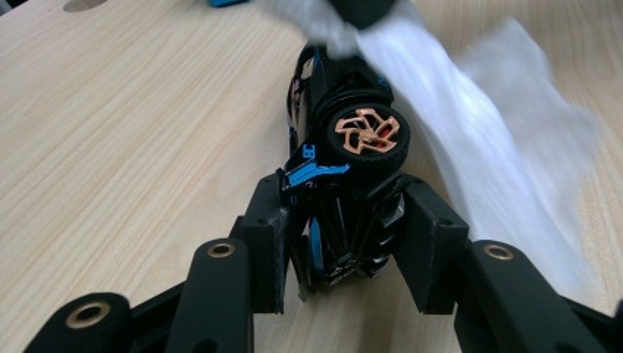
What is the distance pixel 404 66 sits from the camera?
9.3 centimetres

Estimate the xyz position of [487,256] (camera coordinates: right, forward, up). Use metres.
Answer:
(0.037, 0.066, -0.017)

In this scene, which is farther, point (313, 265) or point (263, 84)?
point (263, 84)

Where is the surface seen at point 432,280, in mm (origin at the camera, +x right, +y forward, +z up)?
(28, 74, -24)

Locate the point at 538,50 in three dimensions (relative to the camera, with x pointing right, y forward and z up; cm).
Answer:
(14.2, 19.7, 7.9)

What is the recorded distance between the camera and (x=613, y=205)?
0.132m

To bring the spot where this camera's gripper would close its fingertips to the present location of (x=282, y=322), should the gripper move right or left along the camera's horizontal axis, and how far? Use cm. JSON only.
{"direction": "left", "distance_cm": 2.0}

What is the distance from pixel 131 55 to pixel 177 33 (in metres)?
0.041

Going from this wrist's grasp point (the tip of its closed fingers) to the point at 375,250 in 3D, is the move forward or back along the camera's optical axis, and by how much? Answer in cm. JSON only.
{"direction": "back", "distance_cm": 2.6}

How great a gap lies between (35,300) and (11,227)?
51 millimetres

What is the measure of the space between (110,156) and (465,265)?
0.192 meters

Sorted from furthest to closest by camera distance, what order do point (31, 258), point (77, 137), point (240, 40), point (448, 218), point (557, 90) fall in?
point (240, 40) > point (77, 137) > point (557, 90) > point (31, 258) > point (448, 218)

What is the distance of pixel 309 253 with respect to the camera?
3.59 inches

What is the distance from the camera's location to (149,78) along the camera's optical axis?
0.230 m

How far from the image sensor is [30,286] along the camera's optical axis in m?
0.140

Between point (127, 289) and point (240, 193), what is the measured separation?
2.47 inches

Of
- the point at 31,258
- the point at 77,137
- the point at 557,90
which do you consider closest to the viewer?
the point at 31,258

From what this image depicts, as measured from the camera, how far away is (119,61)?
25.0 centimetres

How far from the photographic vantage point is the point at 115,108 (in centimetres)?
21.2

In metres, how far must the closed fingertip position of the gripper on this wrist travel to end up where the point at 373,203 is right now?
0.031

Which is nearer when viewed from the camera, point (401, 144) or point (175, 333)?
point (175, 333)

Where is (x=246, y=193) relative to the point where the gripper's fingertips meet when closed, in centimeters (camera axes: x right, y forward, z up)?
(-4.2, 4.4, -0.1)

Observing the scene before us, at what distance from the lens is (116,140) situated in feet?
0.631

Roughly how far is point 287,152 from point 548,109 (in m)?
0.141

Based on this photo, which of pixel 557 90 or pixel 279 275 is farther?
pixel 557 90

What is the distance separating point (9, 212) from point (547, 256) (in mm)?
245

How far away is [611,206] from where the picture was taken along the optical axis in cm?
13.2
